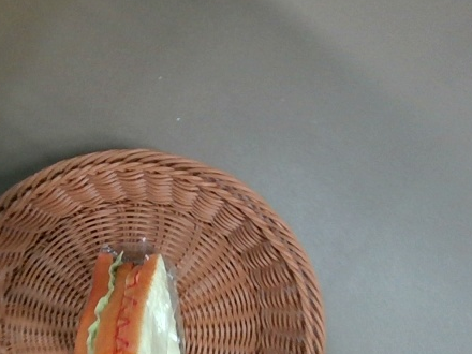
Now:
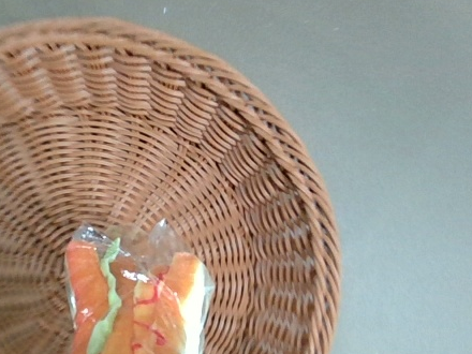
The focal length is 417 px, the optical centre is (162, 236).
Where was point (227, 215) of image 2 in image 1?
[236, 275]
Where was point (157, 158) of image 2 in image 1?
[180, 234]
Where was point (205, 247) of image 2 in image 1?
[220, 301]
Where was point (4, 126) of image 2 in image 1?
[61, 219]
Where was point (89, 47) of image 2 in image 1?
[126, 170]
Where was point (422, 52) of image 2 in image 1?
[385, 134]
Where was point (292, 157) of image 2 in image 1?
[282, 239]
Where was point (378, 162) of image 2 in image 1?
[354, 223]
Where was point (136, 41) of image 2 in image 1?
[161, 164]
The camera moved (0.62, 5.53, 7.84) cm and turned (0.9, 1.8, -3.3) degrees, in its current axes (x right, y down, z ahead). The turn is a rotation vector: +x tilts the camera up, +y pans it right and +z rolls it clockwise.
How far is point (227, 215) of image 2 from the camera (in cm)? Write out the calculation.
Match in image 1: (236, 275)
Lens distortion: small
Corrected for the turn = (236, 275) rotated by (-0.9, -1.8, 3.3) degrees = (220, 285)
Disparity in y = 285 - 215 = 70 px
Pixels from centre = 285 - 236 = 49 px
Depth = (focal length * move down - pixels from centre * move ahead) / disparity = (417 * 5.53 - 49 * 7.84) / 70 = (2306.01 - 384.16) / 70 = 1921.85 / 70 = 27.5 cm
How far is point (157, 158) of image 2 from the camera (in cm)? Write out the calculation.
Match in image 1: (180, 234)
Lens distortion: small
Corrected for the turn = (180, 234) rotated by (-0.9, -1.8, 3.3) degrees = (167, 241)
Disparity in y = 241 - 158 = 83 px
Pixels from centre = 241 - 236 = 5 px
Depth = (focal length * move down - pixels from centre * move ahead) / disparity = (417 * 5.53 - 5 * 7.84) / 83 = (2306.01 - 39.2) / 83 = 2266.81 / 83 = 27.3 cm
